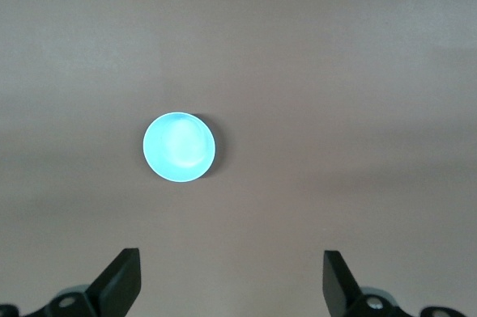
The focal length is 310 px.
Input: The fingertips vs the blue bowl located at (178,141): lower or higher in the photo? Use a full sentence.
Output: In the photo, the fingertips appear lower than the blue bowl located at (178,141).
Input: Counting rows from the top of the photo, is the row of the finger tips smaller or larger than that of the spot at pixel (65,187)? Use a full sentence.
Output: The row number is larger for the finger tips.
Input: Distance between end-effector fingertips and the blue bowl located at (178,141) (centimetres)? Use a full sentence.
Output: The Euclidean distance from the gripper fingertips to the blue bowl located at (178,141) is 42.0 centimetres.
